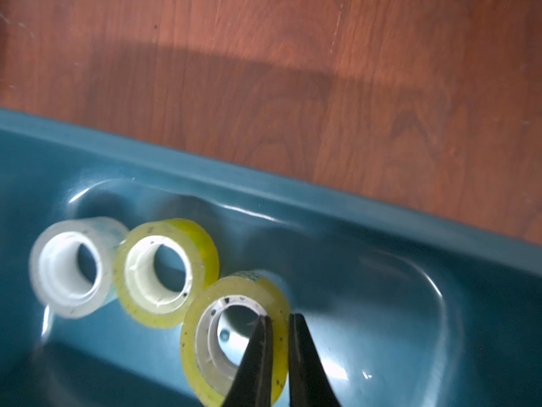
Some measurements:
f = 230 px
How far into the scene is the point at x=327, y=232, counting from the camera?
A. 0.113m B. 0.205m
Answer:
A.
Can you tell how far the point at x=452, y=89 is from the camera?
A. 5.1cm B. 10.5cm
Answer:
B.
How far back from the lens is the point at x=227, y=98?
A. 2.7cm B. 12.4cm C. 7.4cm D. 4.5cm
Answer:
B.
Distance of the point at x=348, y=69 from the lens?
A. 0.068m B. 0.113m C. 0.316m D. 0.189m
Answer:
B.
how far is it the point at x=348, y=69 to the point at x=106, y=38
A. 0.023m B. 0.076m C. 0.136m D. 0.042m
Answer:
C.
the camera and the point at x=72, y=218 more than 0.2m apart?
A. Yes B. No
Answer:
B.
